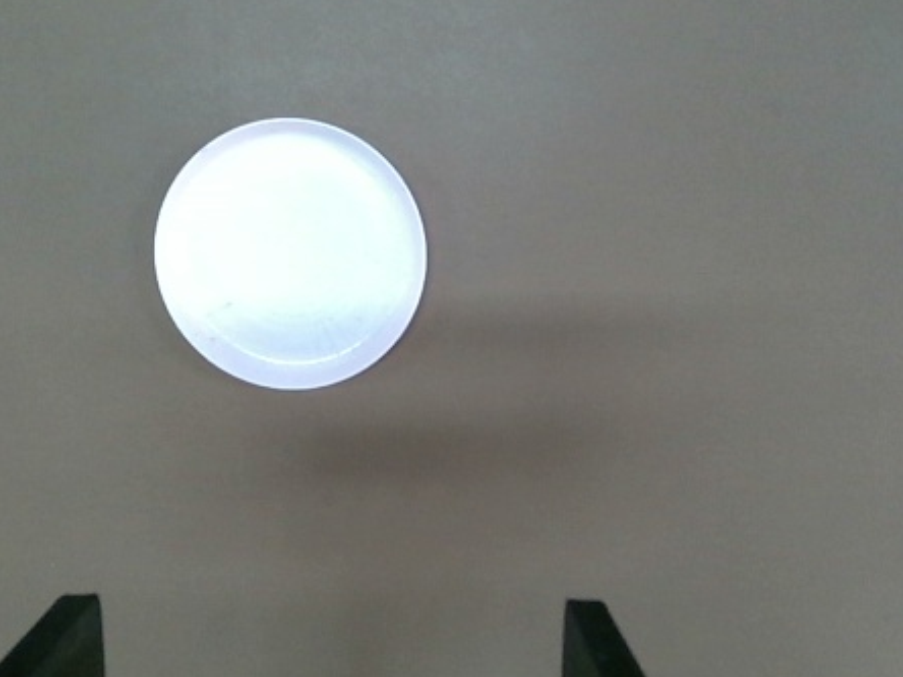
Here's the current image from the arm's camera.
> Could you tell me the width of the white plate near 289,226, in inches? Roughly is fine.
7in
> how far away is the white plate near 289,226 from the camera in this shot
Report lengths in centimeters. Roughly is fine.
55cm
